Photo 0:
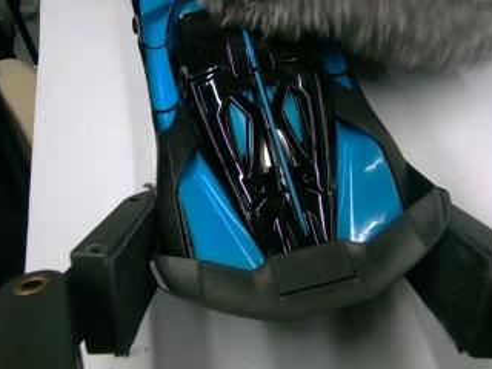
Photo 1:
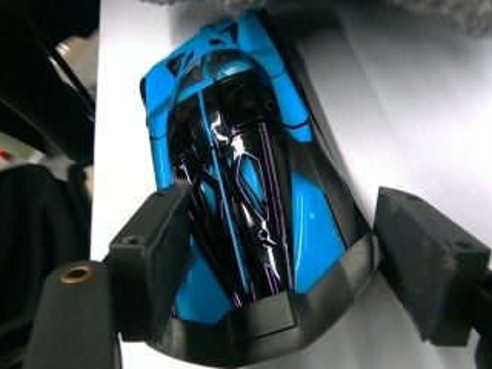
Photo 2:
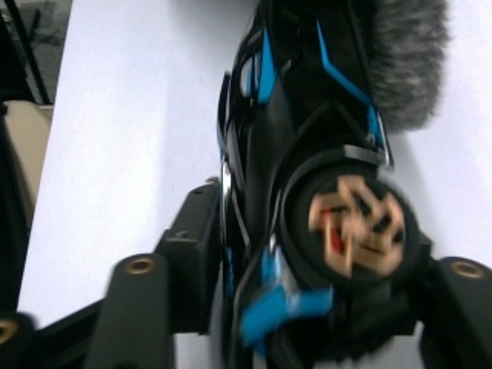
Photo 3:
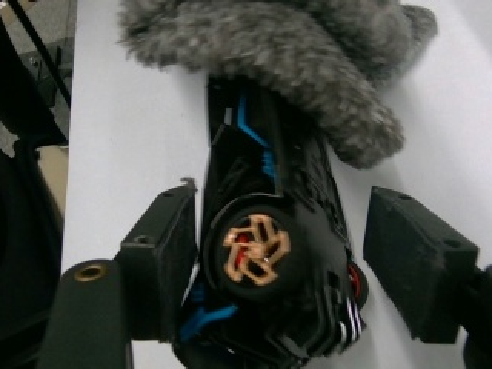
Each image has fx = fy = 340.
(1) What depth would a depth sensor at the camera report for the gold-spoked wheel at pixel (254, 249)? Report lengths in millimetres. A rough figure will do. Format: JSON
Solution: {"value_mm": 71}
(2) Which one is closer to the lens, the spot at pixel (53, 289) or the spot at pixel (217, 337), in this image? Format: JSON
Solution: {"value": "spot at pixel (217, 337)"}
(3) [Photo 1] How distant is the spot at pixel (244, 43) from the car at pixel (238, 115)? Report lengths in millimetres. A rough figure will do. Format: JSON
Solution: {"value_mm": 36}
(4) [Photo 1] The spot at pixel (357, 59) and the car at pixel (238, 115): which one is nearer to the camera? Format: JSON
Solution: {"value": "car at pixel (238, 115)"}
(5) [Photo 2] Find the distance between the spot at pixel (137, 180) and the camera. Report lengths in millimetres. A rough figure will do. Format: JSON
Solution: {"value_mm": 134}
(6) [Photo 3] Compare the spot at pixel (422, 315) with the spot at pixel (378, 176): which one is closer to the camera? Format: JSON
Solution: {"value": "spot at pixel (422, 315)"}
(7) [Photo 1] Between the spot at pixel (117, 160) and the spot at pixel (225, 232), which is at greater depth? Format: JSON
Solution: {"value": "spot at pixel (117, 160)"}
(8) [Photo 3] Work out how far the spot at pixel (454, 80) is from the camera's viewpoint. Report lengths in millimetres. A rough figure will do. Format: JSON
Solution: {"value_mm": 171}
